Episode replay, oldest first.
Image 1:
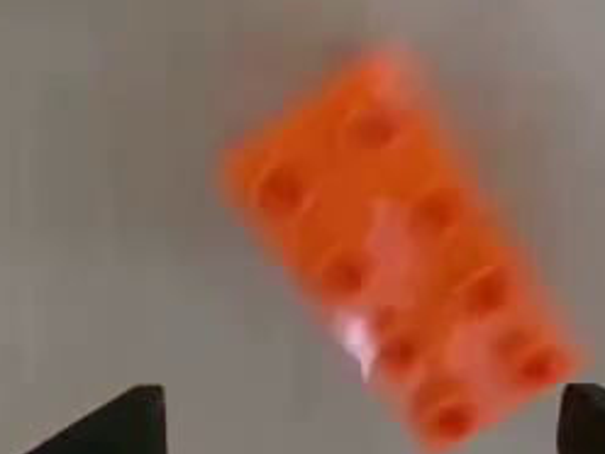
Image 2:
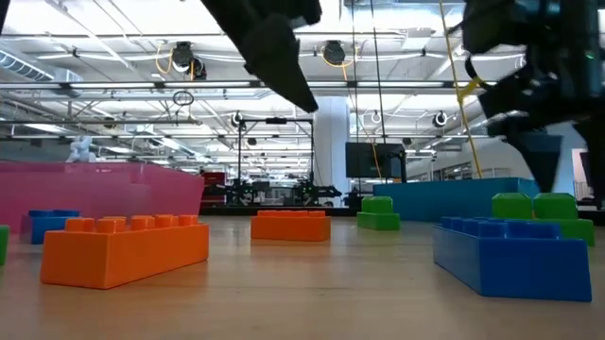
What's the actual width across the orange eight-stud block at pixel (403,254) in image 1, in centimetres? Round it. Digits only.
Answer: 3
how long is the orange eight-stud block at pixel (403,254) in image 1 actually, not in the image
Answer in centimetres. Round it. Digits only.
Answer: 6
